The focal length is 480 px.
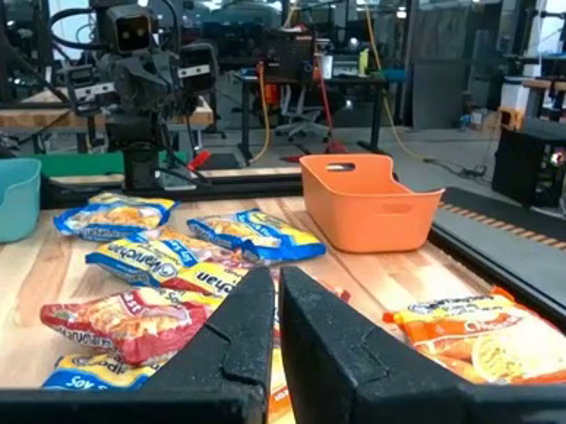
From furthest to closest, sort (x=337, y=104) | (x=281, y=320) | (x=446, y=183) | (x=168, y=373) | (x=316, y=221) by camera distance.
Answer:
(x=337, y=104) > (x=446, y=183) > (x=316, y=221) > (x=281, y=320) > (x=168, y=373)

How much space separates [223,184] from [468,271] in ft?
1.302

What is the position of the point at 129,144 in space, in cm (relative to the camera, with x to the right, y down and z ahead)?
(-23.4, -10.3, 70.7)

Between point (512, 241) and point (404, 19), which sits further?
point (404, 19)

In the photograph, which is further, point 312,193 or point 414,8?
point 414,8

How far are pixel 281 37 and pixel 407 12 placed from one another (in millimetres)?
1760

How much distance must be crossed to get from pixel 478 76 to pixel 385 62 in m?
1.164

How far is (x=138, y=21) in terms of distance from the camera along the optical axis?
0.549 m

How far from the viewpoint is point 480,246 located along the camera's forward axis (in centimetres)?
281.2

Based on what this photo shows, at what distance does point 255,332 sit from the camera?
7.4cm

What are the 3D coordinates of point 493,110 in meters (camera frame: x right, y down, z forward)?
(2.400, -1.169, 5.739)

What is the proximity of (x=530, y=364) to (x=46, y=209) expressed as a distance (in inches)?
25.35

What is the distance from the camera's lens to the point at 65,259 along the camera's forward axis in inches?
21.01

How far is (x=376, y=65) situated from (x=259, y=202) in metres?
4.405

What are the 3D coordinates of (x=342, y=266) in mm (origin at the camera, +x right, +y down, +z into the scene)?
(66, 62, 555)

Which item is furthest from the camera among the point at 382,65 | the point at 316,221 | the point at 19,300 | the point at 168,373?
the point at 382,65

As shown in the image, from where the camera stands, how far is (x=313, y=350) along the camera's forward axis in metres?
0.075

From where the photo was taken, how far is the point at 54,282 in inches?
19.05

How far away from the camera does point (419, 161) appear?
15.142ft

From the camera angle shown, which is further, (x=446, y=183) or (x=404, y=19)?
(x=404, y=19)

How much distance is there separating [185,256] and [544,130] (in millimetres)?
3763

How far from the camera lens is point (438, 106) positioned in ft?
18.442

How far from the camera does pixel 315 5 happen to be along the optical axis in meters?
4.976
